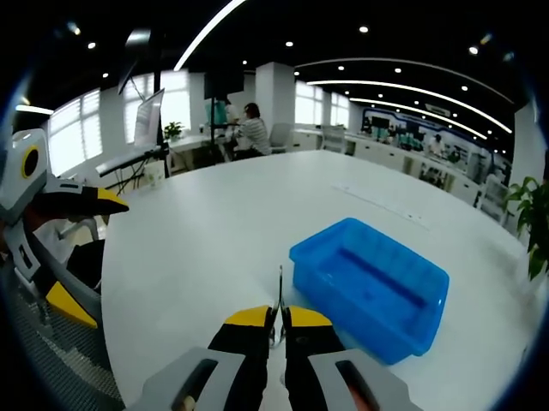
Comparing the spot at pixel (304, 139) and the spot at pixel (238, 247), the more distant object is the spot at pixel (304, 139).
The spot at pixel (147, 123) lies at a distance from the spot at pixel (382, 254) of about 873 mm.
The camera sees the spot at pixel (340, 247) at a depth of 244 mm.
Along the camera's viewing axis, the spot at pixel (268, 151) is 2102 mm out.
